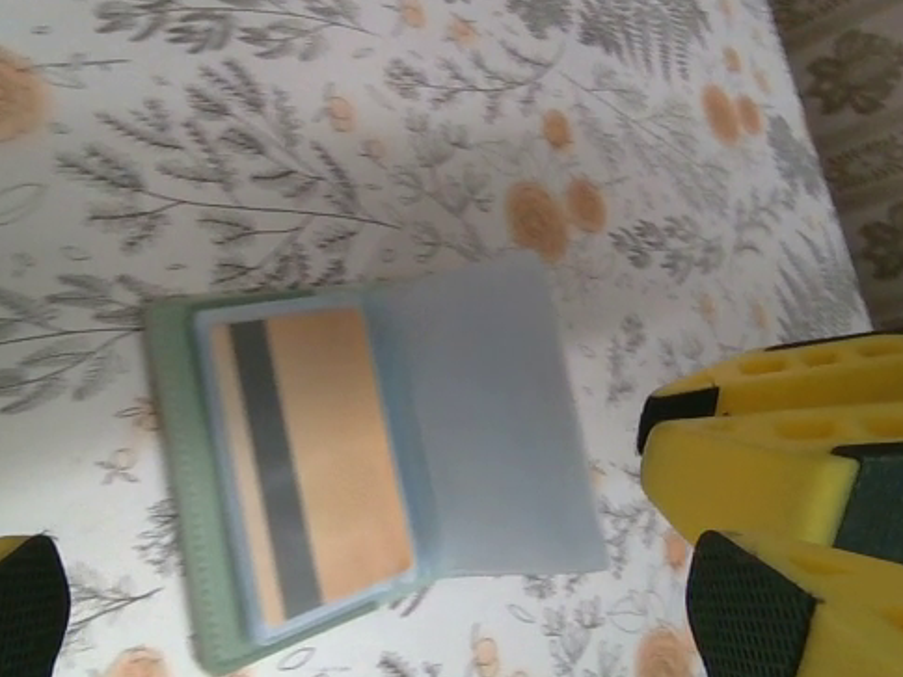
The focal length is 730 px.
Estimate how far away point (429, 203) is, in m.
0.29
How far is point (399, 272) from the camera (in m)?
0.27
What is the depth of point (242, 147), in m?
0.24
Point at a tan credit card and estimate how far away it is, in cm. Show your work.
Position in the image: (309, 454)
Opposite edges: (279, 314), (341, 600)
Size in pixels = √((341 - 279)² + (600 - 314)²) = 293 px
Actual size ≈ 9.1 cm
Distance from the camera = focal length · actual size / size in pixels = 730 · 9.1 / 293 = 22.7 cm
